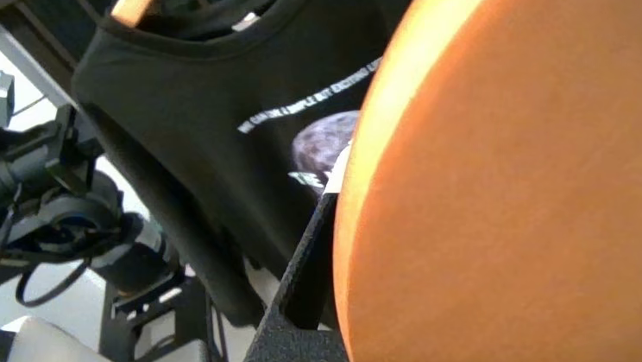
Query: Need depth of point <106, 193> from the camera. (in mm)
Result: 675 millimeters
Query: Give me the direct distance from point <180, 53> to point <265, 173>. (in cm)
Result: 13.0 centimeters
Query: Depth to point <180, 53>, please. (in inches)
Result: 18.3 inches
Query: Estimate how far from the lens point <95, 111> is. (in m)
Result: 0.506 meters
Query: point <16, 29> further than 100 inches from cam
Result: no
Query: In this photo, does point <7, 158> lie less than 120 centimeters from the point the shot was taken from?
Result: yes
